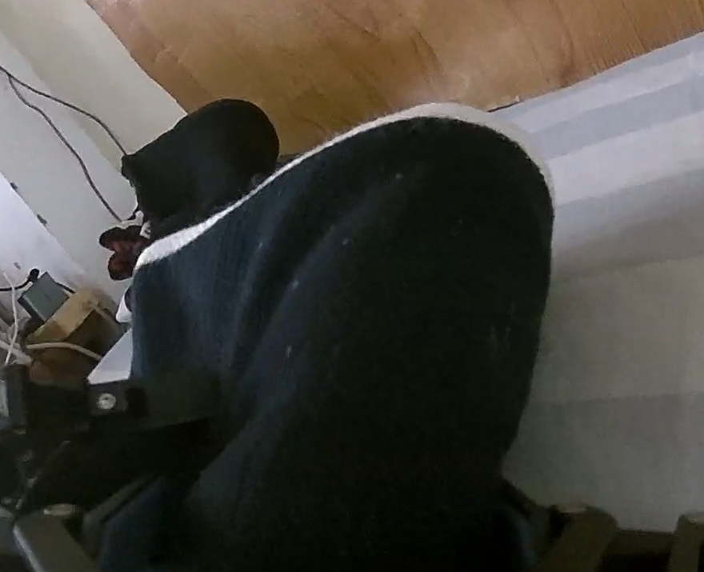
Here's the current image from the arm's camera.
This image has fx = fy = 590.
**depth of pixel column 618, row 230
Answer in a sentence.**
Pixel column 618, row 230 is at a depth of 8.8 inches.

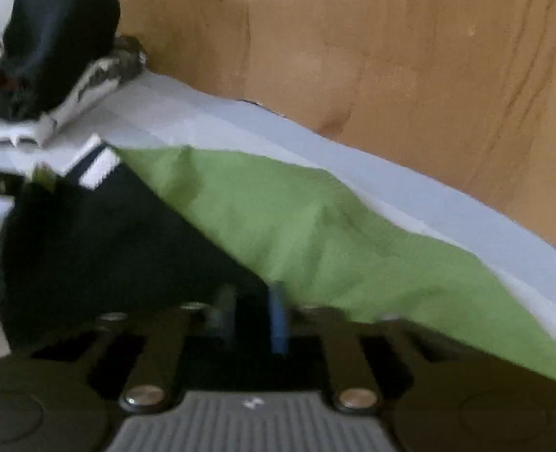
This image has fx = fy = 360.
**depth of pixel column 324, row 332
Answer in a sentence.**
Pixel column 324, row 332 is at a depth of 3.4 inches.

